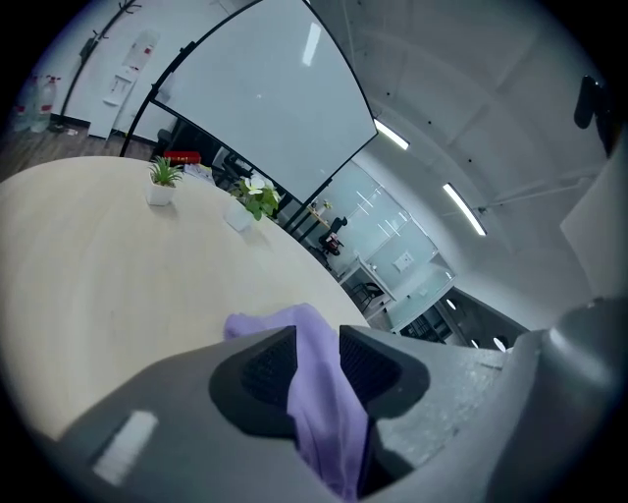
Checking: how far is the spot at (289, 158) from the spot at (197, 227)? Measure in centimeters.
About 83.0cm
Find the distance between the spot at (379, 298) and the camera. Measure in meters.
About 3.463m
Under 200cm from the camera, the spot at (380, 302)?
No
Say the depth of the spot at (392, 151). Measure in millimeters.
About 3103mm
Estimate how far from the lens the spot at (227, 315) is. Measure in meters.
About 0.181m
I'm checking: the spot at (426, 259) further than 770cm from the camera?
No
